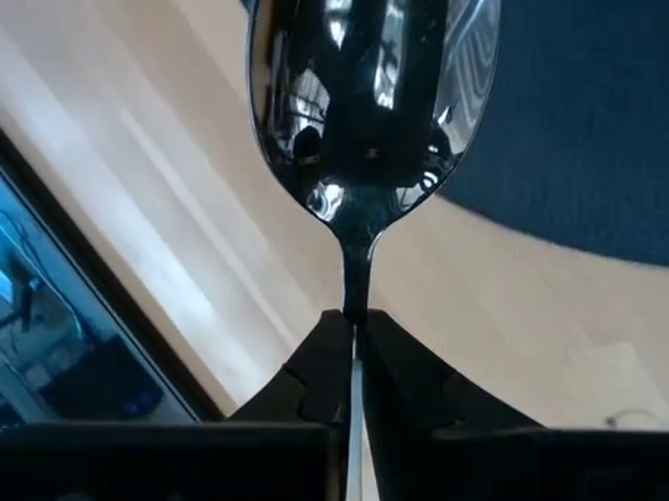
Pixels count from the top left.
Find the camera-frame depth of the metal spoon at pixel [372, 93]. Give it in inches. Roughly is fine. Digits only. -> 3
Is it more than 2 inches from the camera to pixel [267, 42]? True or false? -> True
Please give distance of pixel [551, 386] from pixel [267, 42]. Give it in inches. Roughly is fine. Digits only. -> 8
